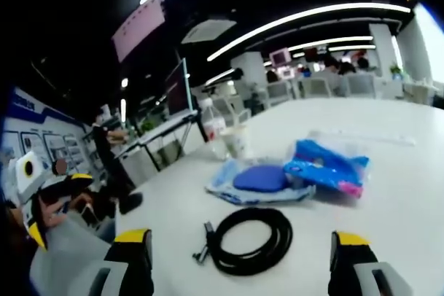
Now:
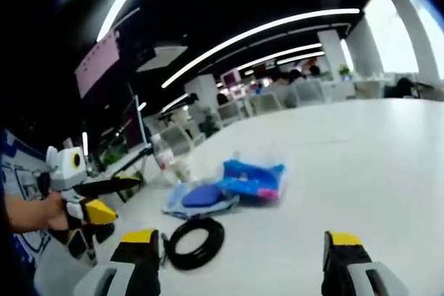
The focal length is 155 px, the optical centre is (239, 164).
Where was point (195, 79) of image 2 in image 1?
[242, 55]
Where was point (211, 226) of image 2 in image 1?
[275, 220]
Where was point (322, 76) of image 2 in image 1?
[371, 70]
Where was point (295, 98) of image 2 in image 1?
[346, 88]
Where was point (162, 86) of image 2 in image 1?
[208, 59]
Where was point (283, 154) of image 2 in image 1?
[352, 145]
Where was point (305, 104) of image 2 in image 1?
[356, 96]
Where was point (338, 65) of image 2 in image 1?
[390, 62]
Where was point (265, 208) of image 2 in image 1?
[344, 206]
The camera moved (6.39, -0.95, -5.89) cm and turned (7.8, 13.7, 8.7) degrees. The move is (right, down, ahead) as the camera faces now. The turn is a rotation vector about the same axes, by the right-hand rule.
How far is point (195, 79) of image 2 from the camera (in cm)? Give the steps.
In image 1: (242, 55)
Lens distortion: too large to triangulate
Depth ≈ 479.9 cm
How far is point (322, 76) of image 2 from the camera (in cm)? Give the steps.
In image 1: (371, 70)
Lens distortion: too large to triangulate
Depth ≈ 432.5 cm
